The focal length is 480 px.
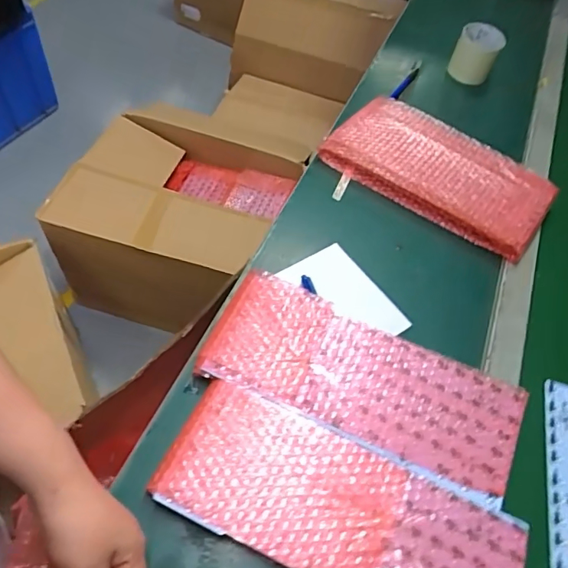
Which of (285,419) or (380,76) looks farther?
(380,76)

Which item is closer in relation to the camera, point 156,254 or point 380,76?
point 380,76

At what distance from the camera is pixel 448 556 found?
1.354 feet

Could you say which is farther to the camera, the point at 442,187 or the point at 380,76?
the point at 380,76

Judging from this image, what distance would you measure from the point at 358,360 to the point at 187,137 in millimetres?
1004

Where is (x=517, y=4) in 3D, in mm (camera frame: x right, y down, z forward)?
(527, -631, 1092)

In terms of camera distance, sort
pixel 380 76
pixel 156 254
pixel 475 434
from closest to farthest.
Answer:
pixel 475 434, pixel 380 76, pixel 156 254

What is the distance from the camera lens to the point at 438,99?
899 millimetres

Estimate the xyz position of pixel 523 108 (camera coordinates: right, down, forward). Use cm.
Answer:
(43.7, -32.0, 88.0)

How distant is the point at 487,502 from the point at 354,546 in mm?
134

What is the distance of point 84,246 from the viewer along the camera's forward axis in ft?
3.714

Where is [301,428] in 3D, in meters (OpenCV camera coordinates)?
(0.017, 0.137, 0.459)

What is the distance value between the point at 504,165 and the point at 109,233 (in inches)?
31.60

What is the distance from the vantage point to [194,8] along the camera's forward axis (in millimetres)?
2153

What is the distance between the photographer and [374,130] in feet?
2.362

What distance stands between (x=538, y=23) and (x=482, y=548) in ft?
3.609

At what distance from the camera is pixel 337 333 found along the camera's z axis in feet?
1.682

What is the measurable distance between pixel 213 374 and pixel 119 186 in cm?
83.3

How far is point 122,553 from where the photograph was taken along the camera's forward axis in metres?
0.356

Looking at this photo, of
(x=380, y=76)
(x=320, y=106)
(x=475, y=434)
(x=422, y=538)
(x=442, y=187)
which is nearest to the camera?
(x=422, y=538)

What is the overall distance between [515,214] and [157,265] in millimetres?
742

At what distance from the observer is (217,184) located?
1309mm

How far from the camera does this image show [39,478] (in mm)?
342
